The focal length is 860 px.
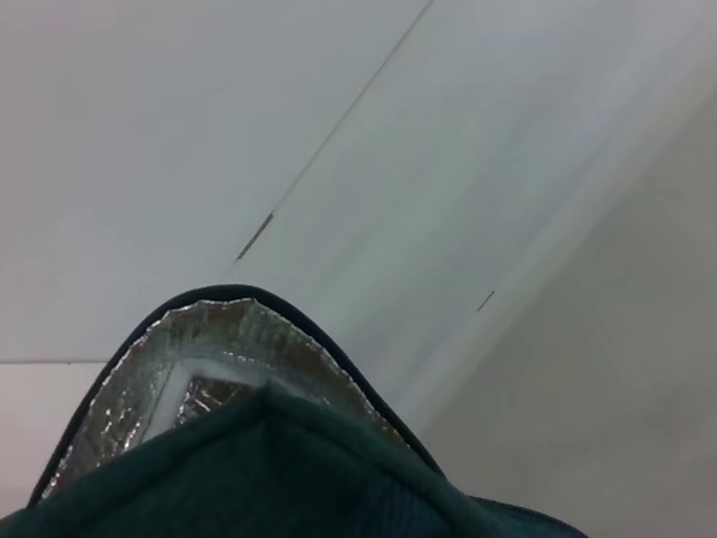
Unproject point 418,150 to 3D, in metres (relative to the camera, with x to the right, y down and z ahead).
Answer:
(0.052, -0.103, 0.748)

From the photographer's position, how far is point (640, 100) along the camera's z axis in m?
1.209

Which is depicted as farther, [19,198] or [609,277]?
[609,277]

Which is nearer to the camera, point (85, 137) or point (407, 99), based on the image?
point (85, 137)

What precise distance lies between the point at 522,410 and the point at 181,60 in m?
1.301

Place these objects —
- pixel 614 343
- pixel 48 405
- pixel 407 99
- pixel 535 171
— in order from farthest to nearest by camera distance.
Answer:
pixel 614 343 > pixel 535 171 > pixel 407 99 > pixel 48 405

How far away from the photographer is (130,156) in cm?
47.0

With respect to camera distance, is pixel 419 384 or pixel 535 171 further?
pixel 419 384

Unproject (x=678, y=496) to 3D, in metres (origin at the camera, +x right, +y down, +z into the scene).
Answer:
(0.571, 0.407, 1.531)

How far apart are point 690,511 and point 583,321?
0.383m

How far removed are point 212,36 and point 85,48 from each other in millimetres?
78

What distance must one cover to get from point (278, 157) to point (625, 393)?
116.8 centimetres

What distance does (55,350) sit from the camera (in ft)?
1.779

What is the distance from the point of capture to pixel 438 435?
5.482 feet

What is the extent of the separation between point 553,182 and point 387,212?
439 mm

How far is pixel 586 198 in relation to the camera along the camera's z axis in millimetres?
1376

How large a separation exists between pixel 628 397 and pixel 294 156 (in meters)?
1.156

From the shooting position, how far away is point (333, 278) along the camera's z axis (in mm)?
799

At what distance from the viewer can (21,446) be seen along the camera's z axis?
0.458 meters

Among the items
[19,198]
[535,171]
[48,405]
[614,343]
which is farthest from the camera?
[614,343]

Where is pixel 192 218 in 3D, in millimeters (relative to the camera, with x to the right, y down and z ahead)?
(-106, -33, 555)

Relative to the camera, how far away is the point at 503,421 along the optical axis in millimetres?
1637

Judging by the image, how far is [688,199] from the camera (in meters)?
1.571
